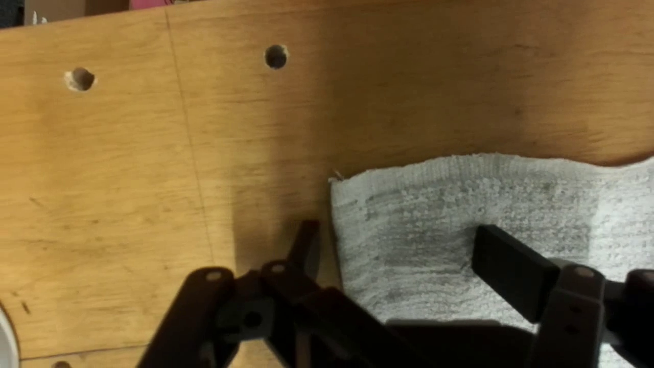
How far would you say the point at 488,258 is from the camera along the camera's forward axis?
0.156 metres

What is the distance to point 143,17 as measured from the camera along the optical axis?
5.79 inches

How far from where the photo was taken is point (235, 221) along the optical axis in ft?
0.525

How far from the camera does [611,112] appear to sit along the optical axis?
5.91 inches

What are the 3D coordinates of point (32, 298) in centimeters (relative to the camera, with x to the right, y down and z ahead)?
(-13.2, 5.0, 16.8)

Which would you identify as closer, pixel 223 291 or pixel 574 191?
pixel 223 291

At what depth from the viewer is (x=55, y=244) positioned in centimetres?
16.3

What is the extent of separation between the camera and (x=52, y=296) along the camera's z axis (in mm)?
167

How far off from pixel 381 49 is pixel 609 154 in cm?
10.2

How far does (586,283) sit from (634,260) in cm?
7.2

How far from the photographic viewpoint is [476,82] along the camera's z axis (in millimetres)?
149

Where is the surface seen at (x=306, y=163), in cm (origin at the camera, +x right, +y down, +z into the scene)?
(-0.9, -1.0, 15.6)

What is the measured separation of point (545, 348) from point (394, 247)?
0.281 ft

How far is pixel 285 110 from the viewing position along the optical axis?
0.153 meters

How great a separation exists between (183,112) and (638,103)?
7.19 inches

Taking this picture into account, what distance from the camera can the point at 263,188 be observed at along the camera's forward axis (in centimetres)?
15.8

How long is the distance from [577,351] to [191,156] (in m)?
0.141

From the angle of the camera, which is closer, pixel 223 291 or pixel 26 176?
pixel 223 291

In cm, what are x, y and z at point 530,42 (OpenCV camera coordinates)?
(7.9, -5.6, 14.7)

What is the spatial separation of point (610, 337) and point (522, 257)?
33 mm
